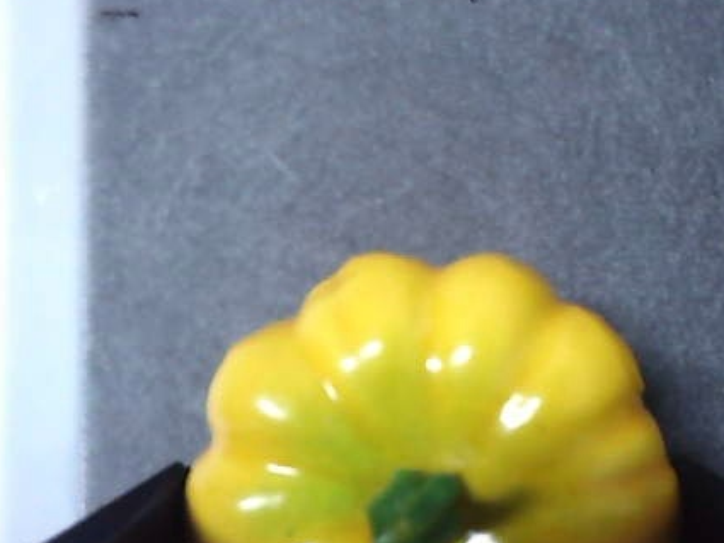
Q1. which is deeper the dark grey table at (431, 102) or point (701, 506)
A1. The dark grey table at (431, 102).

Q2. Tell me the distance between point (280, 336) and the small glossy yellow-orange ribbed pumpkin at (431, 475). [inches]
A2. 1.2 in.

Q3. Find the distance between point (615, 264) and the camera. [inches]
A3. 6.2 in.

Q4. From the camera, how far is point (67, 247) (inches)?
A4. 6.8 in.

Q5. Which is further off, point (333, 111) or the small glossy yellow-orange ribbed pumpkin at (431, 475)?
A5. Point (333, 111).

Q6. How far apart, point to point, are point (40, 508) and the dark grey table at (431, 102) (inches)?
A6. 4.7 in.

